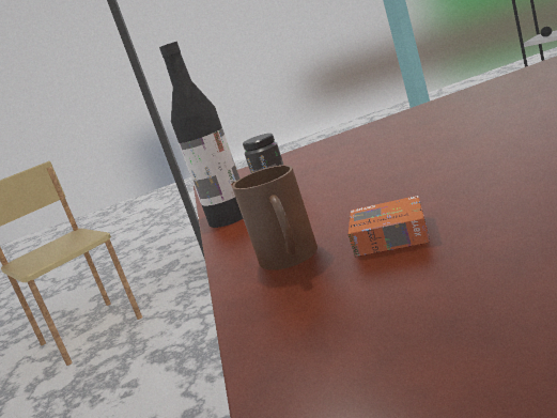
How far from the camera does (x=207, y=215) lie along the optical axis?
841mm

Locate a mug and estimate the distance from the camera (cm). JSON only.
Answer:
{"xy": [266, 220], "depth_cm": 59.3}

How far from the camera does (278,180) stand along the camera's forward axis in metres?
0.583

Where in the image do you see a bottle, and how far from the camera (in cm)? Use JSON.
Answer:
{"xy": [202, 143], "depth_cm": 79.0}

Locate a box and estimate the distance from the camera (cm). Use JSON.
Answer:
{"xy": [387, 227], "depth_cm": 56.4}

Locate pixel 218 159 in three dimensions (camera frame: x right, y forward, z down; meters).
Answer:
(-0.096, 0.804, -0.079)

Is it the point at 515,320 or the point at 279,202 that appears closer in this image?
the point at 515,320

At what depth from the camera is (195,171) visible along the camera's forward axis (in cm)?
81.1

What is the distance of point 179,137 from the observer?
0.800m

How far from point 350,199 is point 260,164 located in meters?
0.224

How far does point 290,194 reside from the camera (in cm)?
59.5

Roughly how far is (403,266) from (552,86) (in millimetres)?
714

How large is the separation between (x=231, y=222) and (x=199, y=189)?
0.247 feet

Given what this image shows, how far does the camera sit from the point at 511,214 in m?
0.567

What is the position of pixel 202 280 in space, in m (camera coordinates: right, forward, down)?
(-0.408, 2.728, 0.380)

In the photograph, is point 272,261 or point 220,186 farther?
point 220,186

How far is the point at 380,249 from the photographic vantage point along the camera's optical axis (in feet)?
1.888

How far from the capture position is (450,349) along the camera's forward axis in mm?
394

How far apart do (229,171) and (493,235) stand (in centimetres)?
42.0
